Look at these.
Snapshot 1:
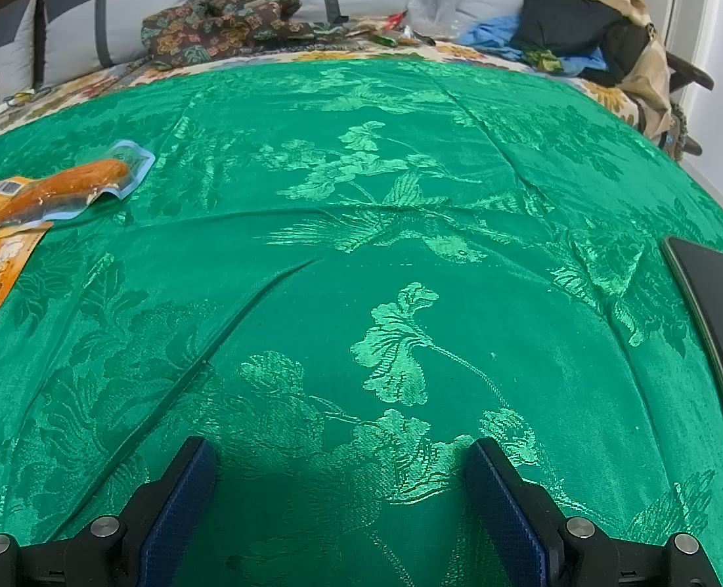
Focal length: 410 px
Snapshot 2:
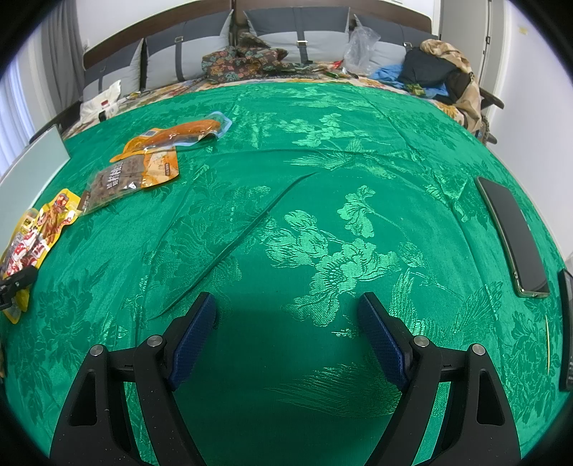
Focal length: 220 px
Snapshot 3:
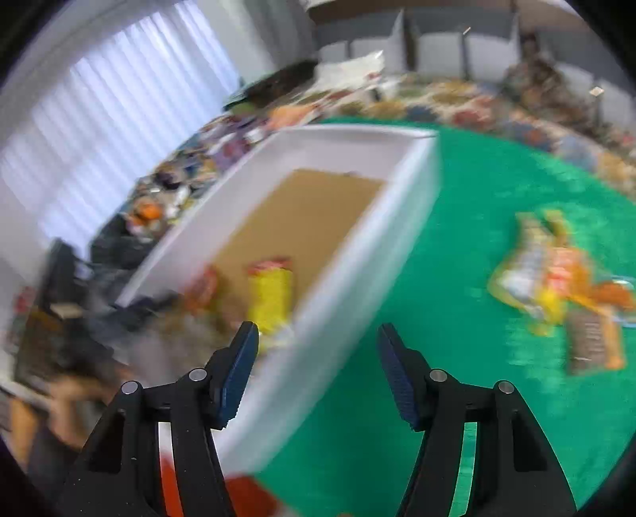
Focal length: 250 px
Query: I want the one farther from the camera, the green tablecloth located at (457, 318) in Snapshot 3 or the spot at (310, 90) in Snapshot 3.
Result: The spot at (310, 90) in Snapshot 3.
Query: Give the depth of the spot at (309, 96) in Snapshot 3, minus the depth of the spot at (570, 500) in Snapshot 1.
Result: 97.1 cm.
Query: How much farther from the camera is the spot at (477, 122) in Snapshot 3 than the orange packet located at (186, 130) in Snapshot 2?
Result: 30.0 cm.
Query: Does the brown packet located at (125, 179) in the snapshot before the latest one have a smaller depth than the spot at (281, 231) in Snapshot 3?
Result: Yes.
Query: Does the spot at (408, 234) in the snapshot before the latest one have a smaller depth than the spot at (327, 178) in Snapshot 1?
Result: Yes.
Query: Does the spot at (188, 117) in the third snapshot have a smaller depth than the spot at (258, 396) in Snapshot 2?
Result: No.
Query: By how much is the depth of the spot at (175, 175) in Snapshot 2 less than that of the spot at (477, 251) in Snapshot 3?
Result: 6.8 cm.
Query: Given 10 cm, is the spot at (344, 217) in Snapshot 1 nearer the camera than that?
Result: No.
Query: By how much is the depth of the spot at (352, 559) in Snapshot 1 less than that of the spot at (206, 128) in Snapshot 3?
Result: 101.6 cm.
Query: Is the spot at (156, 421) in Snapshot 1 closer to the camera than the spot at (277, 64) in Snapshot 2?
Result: Yes.
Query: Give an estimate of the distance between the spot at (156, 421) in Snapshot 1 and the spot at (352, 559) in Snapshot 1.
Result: 7.7 cm.
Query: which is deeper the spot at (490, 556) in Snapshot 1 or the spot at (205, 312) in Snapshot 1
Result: The spot at (205, 312) in Snapshot 1.
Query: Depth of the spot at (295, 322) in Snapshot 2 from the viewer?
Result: 11.0 cm.
